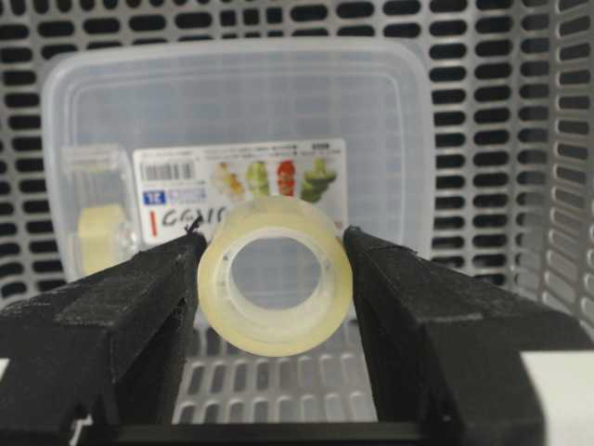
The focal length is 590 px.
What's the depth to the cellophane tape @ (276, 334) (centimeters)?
15.2 cm
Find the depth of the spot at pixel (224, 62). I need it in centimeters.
30.5 cm
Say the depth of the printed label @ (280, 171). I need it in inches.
12.5 in
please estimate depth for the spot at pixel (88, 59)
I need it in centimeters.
30.2 cm
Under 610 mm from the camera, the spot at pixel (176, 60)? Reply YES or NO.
YES
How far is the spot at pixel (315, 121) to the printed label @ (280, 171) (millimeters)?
32 mm
